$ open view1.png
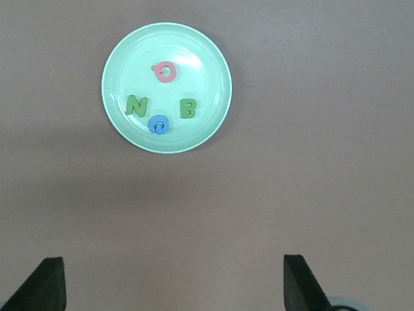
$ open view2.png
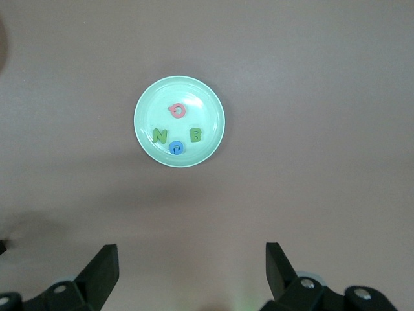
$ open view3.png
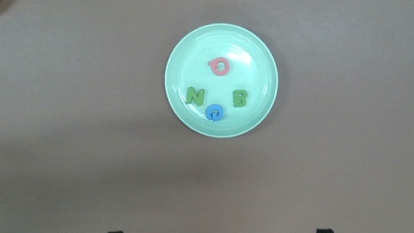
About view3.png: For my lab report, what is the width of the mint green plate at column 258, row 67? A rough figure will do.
The mint green plate at column 258, row 67 has a width of 20 cm.
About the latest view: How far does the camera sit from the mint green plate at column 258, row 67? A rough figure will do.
Relative to the camera, the mint green plate at column 258, row 67 sits at a depth of 58 cm.
